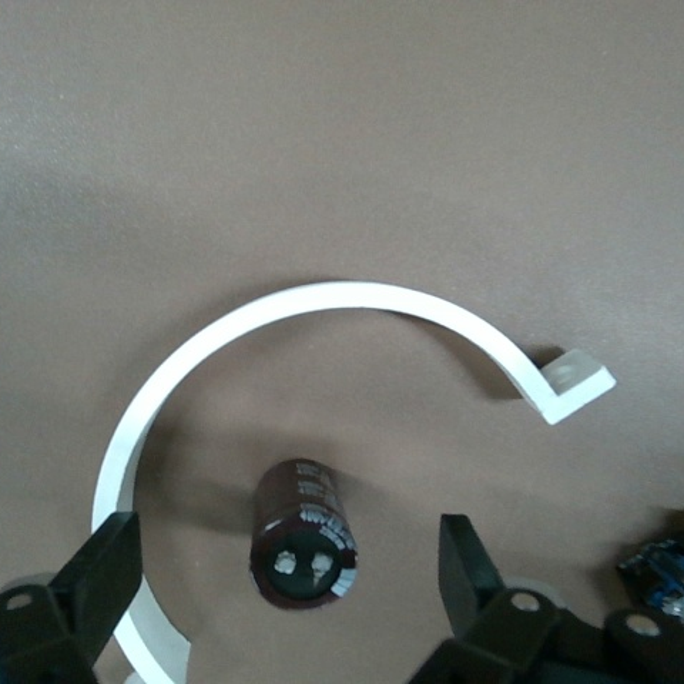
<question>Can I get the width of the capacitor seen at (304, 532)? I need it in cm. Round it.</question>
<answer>about 3 cm</answer>
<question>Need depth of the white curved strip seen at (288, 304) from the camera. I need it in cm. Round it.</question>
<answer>about 16 cm</answer>
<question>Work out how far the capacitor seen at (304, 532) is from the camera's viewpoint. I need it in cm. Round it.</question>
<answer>about 15 cm</answer>
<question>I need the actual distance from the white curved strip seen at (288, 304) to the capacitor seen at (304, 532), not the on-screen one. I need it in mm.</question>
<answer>about 64 mm</answer>
